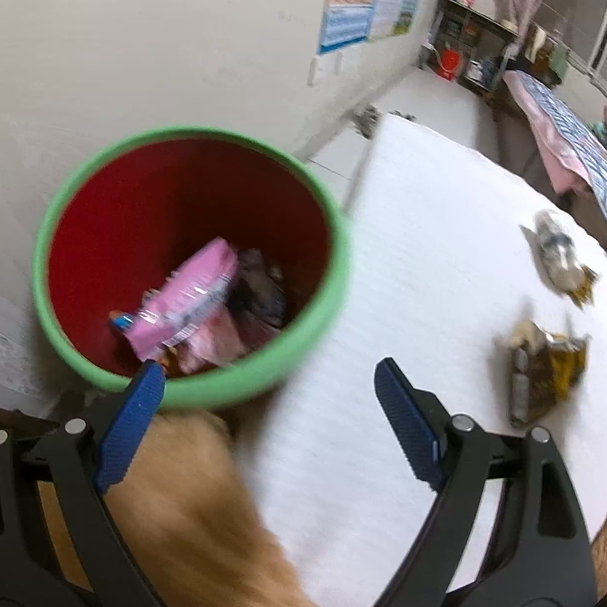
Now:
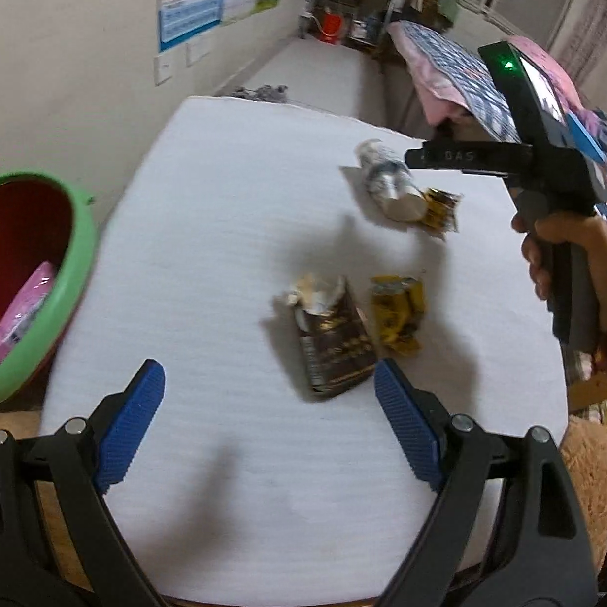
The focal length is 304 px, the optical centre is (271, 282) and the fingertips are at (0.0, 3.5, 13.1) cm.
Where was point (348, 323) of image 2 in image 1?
[544, 368]
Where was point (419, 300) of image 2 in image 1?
[582, 360]
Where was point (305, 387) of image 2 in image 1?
[506, 417]
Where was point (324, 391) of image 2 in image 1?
[523, 423]
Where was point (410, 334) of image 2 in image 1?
[573, 385]
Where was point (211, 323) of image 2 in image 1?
[451, 352]
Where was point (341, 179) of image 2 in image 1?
[522, 238]
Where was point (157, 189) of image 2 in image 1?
[391, 205]
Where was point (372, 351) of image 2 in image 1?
[553, 393]
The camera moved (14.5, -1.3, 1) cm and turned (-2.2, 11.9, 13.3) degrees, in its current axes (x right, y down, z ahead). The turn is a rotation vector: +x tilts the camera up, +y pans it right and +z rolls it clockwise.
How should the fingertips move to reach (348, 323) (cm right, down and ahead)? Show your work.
In image 1: (544, 368)
Lens distortion: too large to triangulate
Depth by eye ≈ 20.4 cm
Right of the camera = (x - centre x) × depth / focal length = (348 - 271) × 20.4 / 304 = 5.2 cm
Down from the camera = (y - centre y) × depth / focal length = (323 - 282) × 20.4 / 304 = 2.8 cm
From the fingertips = (right, down, depth) - fingertips = (5.2, 2.8, 20.4) - (0.0, 3.5, 13.1) = (5.2, -0.7, 7.3) cm
Between the fingers? no
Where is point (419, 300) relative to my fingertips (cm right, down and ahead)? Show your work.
In image 1: (582, 360)
Lens distortion: too large to triangulate
Depth by eye ≈ 20.3 cm
Right of the camera ≈ 10.8 cm
Down from the camera ≈ 1.4 cm
From the fingertips = (right, down, depth) - fingertips = (10.8, 1.4, 20.3) - (0.0, 3.5, 13.1) = (10.8, -2.1, 7.2) cm
Between the fingers? no
